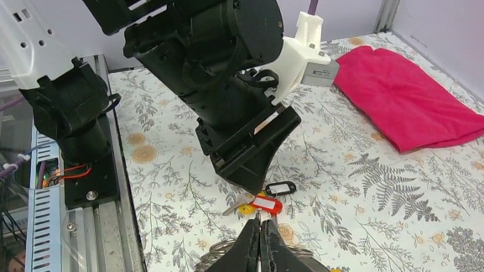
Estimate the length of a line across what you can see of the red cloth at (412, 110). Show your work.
Physical size ≈ 29.3 cm
Opposite edges: (338, 59), (459, 143)
Apparent size = √((459 − 338)² + (143 − 59)²) = 147 px
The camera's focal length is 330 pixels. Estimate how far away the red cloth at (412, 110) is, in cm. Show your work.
Distance = focal length × physical size / apparent size = 330 × 29.3 / 147 = 65.8 cm
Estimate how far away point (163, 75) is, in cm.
26.8
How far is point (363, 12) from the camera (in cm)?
86.2
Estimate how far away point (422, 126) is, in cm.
58.4
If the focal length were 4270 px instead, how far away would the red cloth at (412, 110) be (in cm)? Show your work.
Distance = focal length × physical size / apparent size = 4270 × 29.3 / 147 = 851.1 cm
